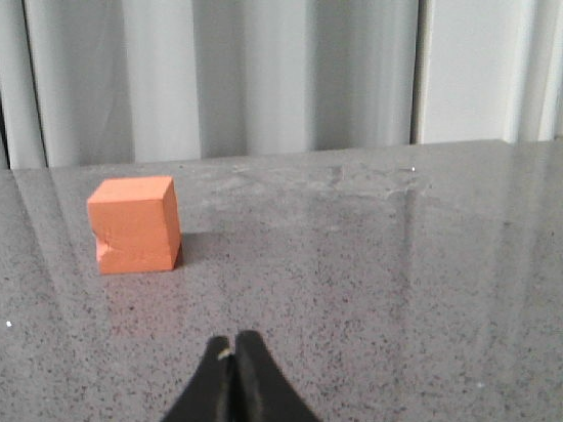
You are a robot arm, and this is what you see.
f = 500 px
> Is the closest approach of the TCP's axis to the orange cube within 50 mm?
no
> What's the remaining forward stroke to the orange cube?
Approximately 268 mm.
